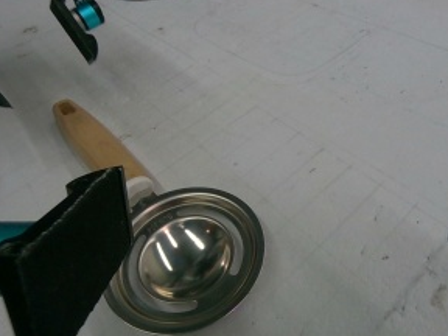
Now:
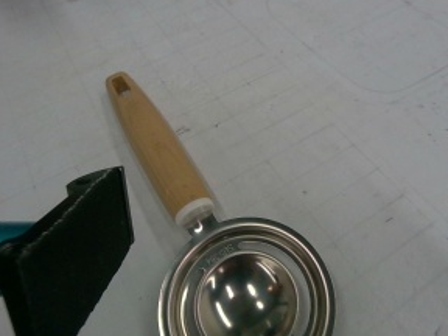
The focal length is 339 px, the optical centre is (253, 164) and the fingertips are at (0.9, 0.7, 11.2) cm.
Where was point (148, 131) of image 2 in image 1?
[92, 136]
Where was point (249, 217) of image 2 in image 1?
[185, 187]
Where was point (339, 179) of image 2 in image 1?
[266, 148]
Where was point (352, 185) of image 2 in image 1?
[277, 150]
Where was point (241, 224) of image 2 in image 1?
[179, 196]
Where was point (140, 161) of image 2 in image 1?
[88, 165]
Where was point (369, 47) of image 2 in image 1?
[284, 43]
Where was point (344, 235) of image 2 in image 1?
[273, 190]
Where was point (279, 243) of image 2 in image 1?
[214, 205]
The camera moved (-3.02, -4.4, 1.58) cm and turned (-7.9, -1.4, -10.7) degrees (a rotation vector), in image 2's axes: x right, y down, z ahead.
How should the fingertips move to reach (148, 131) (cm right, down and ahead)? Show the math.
In image 1: (92, 136)
Lens distortion: small
Without the rotation = (92, 136) rotated by (7.9, 1.4, 10.7) degrees = (110, 59)
Parallax in y = 59 − 131 = -72 px
Pixels from centre = 59 − 164 = -105 px
Depth = (focal length × move down − pixels from centre × move ahead) ÷ parallax = (339 × (-4.4) − (-105) × 1.58) ÷ (-72) = (-1491.6 − (-165.9)) ÷ (-72) = -1325.7 ÷ (-72) = 18.4 cm
Right of the camera = (x − centre x) × depth ÷ focal length = (148 − 253) × 18.4 ÷ 339 = -5.7 cm
Down from the camera = (y − centre y) × depth ÷ focal length = (131 − 164) × 18.4 ÷ 339 = -1.8 cm
Offset = (right, down, depth) − fingertips = (-5.7, -1.8, 18.4) − (0.9, 0.7, 11.2) = (-6.6, -2.5, 7.2) cm
Between the fingers? no
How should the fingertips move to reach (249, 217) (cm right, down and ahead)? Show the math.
In image 1: (185, 187)
Lens distortion: small
Without the rotation = (185, 187) rotated by (7.9, 1.4, 10.7) degrees = (195, 128)
Parallax in y = 128 − 217 = -89 px
Pixels from centre = 128 − 164 = -36 px
Depth = (focal length × move down − pixels from centre × move ahead) ÷ parallax = (339 × (-4.4) − (-36) × 1.58) ÷ (-89) = (-1491.6 − (-56.88)) ÷ (-89) = -1434.72 ÷ (-89) = 16.1 cm
Right of the camera = (x − centre x) × depth ÷ focal length = (249 − 253) × 16.1 ÷ 339 = -0.2 cm
Down from the camera = (y − centre y) × depth ÷ focal length = (217 − 164) × 16.1 ÷ 339 = 2.5 cm
Offset = (right, down, depth) − fingertips = (-0.2, 2.5, 16.1) − (0.9, 0.7, 11.2) = (-1.1, 1.8, 4.9) cm
Between the fingers? no
